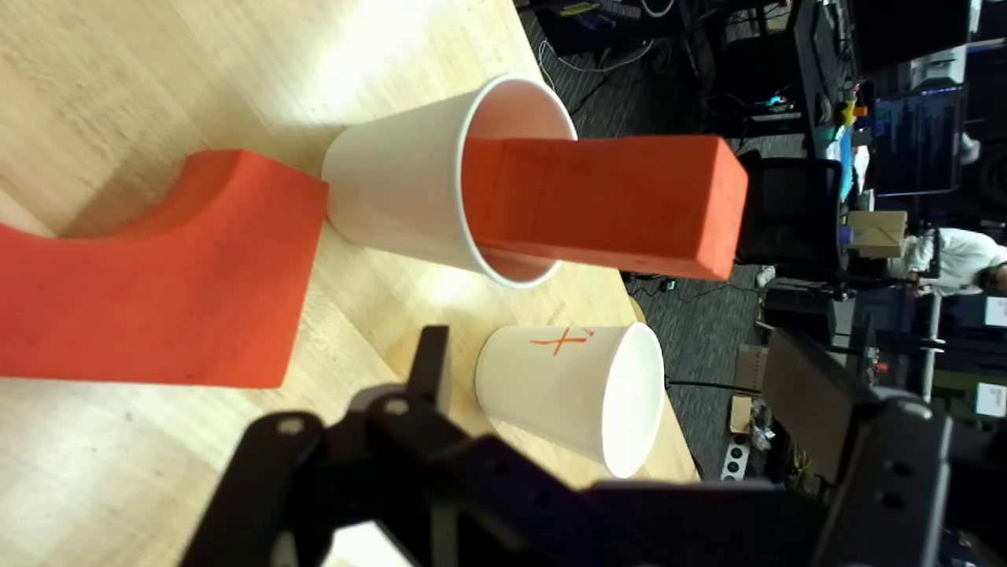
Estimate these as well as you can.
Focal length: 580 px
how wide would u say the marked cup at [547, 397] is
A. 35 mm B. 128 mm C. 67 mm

C.

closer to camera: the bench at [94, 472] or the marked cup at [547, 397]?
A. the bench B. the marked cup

A.

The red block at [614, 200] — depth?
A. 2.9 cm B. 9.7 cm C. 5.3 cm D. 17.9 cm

D.

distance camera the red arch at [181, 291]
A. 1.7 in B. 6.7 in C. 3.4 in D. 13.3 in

B.

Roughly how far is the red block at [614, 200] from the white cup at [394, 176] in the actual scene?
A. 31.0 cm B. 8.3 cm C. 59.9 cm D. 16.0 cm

B.

